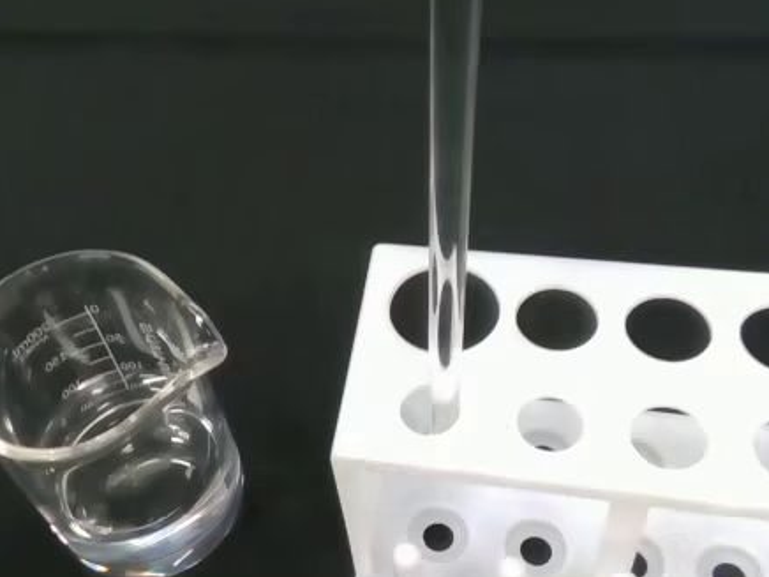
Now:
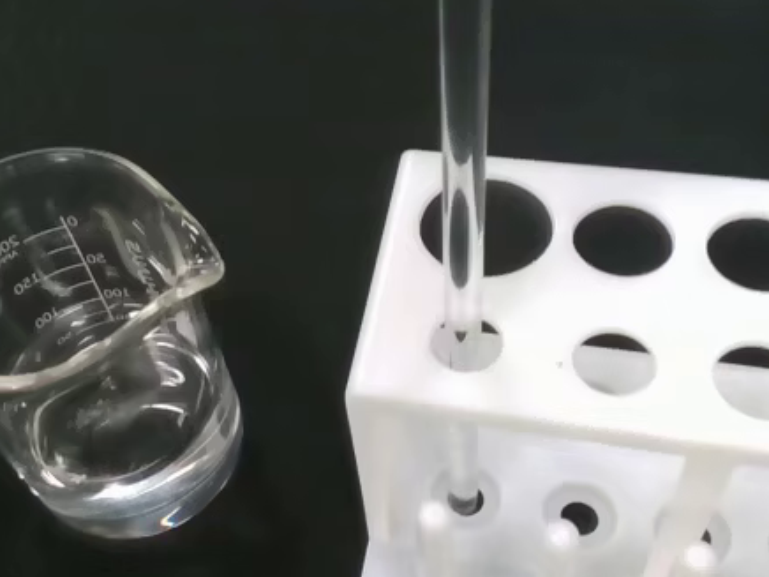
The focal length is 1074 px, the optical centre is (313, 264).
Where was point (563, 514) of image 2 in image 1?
[521, 548]
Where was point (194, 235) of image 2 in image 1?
[200, 321]
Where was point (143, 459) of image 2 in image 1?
[160, 512]
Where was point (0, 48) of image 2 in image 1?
[14, 137]
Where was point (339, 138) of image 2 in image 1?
[320, 215]
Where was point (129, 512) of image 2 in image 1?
[147, 557]
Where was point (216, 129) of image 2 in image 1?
[210, 208]
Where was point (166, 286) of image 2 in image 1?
[177, 363]
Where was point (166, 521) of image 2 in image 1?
[179, 563]
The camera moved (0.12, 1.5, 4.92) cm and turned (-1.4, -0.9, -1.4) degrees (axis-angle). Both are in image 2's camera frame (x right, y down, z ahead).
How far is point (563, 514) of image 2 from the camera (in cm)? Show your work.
Match in image 1: (521, 548)
Lens distortion: small
With the camera's turn undone = (521, 548) rotated by (1.4, 0.9, 1.4) degrees = (531, 526)
Parallax in x = 531 - 563 = -32 px
Pixels from centre = 531 - 313 = 218 px
Depth = (focal length * move right - pixels from centre * move ahead) / parallax = (1074 * 0.12 - 218 * 4.92) / (-32) = (128.88 - 1072.56) / (-32) = -943.68 / (-32) = 29.5 cm
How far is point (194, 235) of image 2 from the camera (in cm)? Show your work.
Match in image 1: (200, 321)
Lens distortion: small
With the camera's turn undone = (200, 321) rotated by (1.4, 0.9, 1.4) degrees = (216, 292)
Parallax in y = 292 - 235 = 57 px
Pixels from centre = 292 - 264 = 28 px
Depth = (focal length * move down - pixels from centre * move ahead) / parallax = (1074 * 1.5 - 28 * 4.92) / 57 = (1611 - 137.76) / 57 = 1473.24 / 57 = 25.8 cm
